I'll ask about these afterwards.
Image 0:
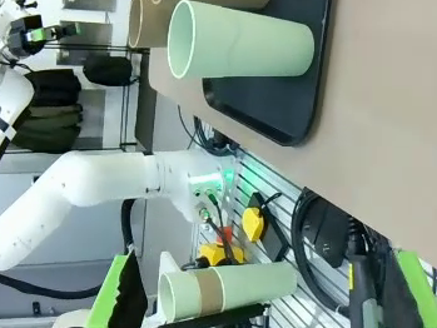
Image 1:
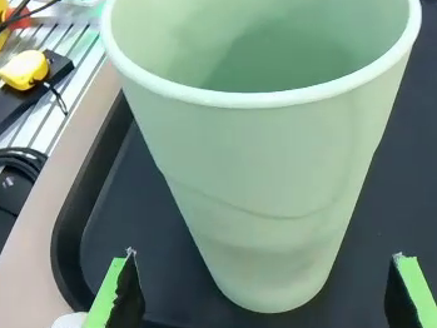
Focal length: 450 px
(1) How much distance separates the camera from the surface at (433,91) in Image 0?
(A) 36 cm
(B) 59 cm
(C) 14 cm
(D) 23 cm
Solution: (A)
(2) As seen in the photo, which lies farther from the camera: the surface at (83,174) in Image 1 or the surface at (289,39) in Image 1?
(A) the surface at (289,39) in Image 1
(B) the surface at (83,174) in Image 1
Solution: (B)
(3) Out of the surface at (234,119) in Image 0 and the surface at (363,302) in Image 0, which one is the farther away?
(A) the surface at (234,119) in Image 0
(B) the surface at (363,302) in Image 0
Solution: (A)
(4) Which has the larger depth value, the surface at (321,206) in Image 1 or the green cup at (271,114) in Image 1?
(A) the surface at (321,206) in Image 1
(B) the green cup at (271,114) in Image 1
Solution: (A)
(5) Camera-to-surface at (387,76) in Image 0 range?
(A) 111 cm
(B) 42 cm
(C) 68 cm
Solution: (B)
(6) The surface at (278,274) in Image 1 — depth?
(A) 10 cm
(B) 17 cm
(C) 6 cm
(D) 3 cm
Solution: (B)
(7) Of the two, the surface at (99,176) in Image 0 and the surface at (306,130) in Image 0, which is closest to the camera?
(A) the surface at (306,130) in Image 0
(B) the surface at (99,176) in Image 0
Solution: (A)
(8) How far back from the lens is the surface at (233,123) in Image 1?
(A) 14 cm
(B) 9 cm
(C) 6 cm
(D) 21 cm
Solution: (B)
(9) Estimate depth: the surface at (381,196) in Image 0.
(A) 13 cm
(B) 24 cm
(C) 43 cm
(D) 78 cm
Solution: (C)
